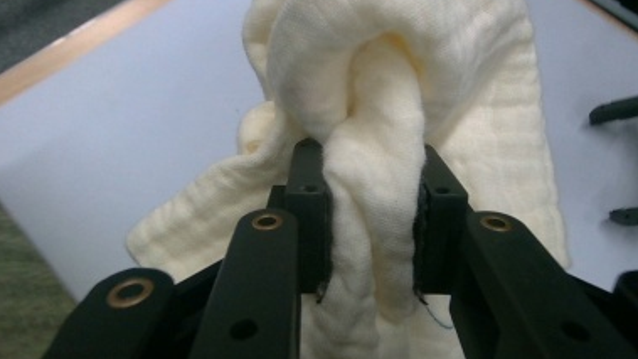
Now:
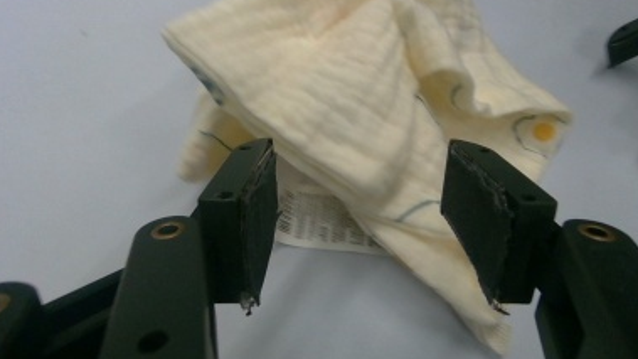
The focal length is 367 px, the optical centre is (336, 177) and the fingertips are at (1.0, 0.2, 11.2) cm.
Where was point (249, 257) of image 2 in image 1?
[400, 299]
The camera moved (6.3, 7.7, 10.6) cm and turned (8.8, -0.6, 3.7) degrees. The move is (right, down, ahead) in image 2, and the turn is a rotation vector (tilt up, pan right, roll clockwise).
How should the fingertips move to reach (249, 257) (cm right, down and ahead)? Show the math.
Same point in image 1: (400, 299)
Lens distortion: small
Corrected for the turn = (400, 299) rotated by (-8.8, 0.6, -3.7) degrees = (419, 361)
Disparity in x = 419 - 249 = 170 px
Pixels from centre = 419 - 336 = 83 px
Depth = (focal length * move right - pixels from centre * move ahead) / disparity = (367 * 6.3 - 83 * 10.6) / 170 = (2312.1 - 879.8) / 170 = 1432.3 / 170 = 8.4 cm
Right of the camera = (x - centre x) * depth / focal length = (249 - 336) * 8.4 / 367 = -2.0 cm
Down from the camera = (y - centre y) * depth / focal length = (257 - 177) * 8.4 / 367 = 1.8 cm
From the fingertips = (right, down, depth) - fingertips = (-2.0, 1.8, 8.4) - (1.0, 0.2, 11.2) = (-3.0, 1.6, -2.8) cm
Between the fingers? maybe
